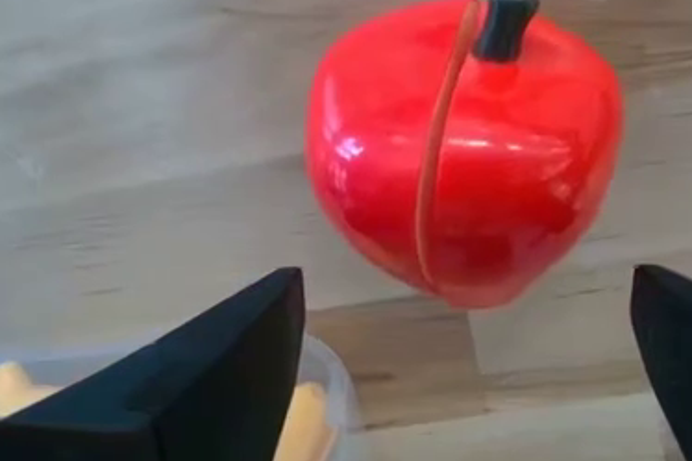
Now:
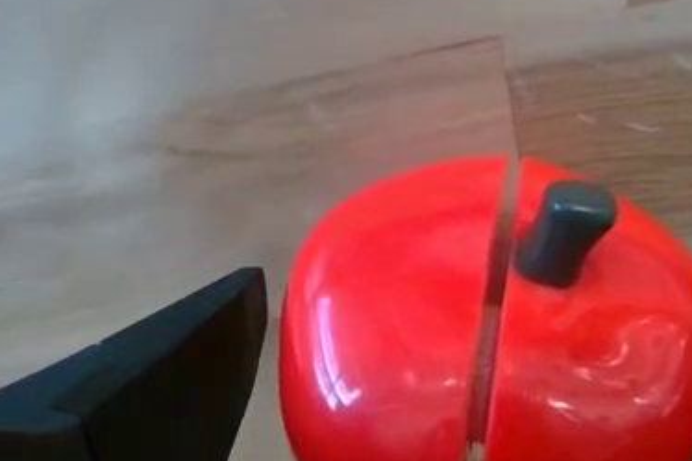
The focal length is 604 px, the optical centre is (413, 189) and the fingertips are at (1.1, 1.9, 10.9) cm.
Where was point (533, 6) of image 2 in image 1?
out of view
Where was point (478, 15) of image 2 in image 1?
out of view
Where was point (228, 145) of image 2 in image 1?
[268, 7]
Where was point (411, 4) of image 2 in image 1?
out of view
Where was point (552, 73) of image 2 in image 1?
out of view
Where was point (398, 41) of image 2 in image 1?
out of view
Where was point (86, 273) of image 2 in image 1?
[158, 112]
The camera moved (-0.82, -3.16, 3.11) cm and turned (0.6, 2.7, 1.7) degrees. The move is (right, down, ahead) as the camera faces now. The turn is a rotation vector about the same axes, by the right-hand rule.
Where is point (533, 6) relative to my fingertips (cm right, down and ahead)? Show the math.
Same point in image 1: out of view, so can't triangulate
Depth ≈ 9.7 cm
Right of the camera = (x - centre x) × depth / focal length = (533 - 413) × 9.7 / 604 = 1.9 cm
Down from the camera = (y - centre y) × depth / focal length = (6 - 189) × 9.7 / 604 = -2.9 cm
From the fingertips = (right, down, depth) - fingertips = (1.9, -2.9, 9.7) - (1.1, 1.9, 10.9) = (0.8, -4.8, -1.2) cm
Would the fingertips close on that exact spot? no
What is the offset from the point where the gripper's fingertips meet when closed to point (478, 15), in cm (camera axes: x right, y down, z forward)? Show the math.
Same point in image 1: out of view, so can't triangulate
Depth ≈ 9.8 cm
Right of the camera = (x - centre x) × depth / focal length = (478 - 413) × 9.8 / 604 = 1.1 cm
Down from the camera = (y - centre y) × depth / focal length = (15 - 189) × 9.8 / 604 = -2.8 cm
From the fingertips = (right, down, depth) - fingertips = (1.1, -2.8, 9.8) - (1.1, 1.9, 10.9) = (0.0, -4.7, -1.1) cm
Would the fingertips close on that exact spot? no
